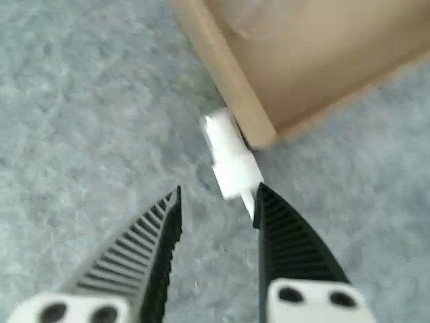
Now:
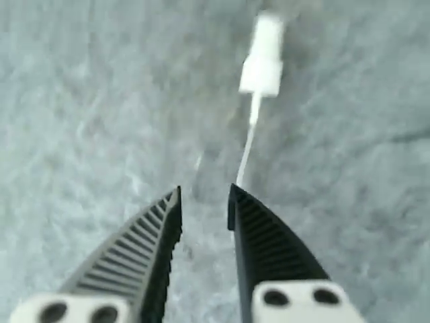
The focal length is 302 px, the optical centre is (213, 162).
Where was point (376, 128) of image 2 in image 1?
hidden
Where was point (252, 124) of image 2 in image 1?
hidden
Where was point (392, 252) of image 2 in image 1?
out of view
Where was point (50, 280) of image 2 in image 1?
out of view
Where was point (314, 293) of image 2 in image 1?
on the gripper
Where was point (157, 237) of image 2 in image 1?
on the gripper
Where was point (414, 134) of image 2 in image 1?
hidden
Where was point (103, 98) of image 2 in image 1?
out of view
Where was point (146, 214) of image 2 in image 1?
on the gripper
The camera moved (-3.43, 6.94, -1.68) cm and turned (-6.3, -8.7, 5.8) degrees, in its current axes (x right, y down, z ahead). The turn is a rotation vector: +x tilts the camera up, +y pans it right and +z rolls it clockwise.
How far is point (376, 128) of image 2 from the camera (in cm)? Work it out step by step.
Match in image 1: hidden, so can't triangulate
Depth by eye: about 18.5 cm
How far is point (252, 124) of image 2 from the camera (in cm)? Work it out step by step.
Match in image 1: hidden, so can't triangulate
Depth by eye: about 19.5 cm
